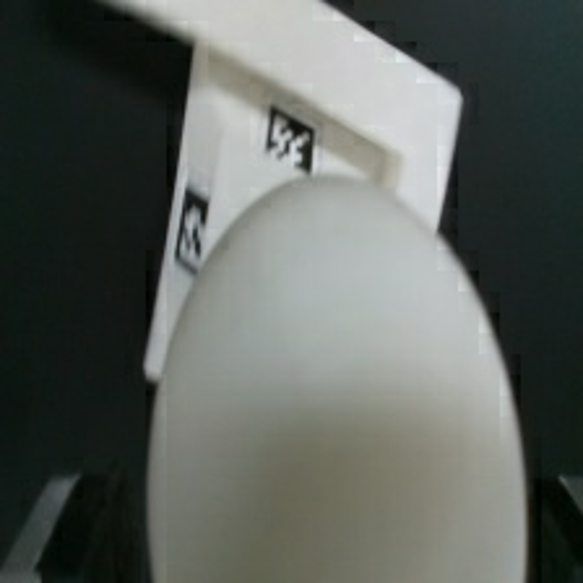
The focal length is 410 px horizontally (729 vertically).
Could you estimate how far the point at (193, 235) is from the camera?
17.5 centimetres
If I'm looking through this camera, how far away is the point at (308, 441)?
6.6 centimetres
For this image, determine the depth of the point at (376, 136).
17.1 centimetres
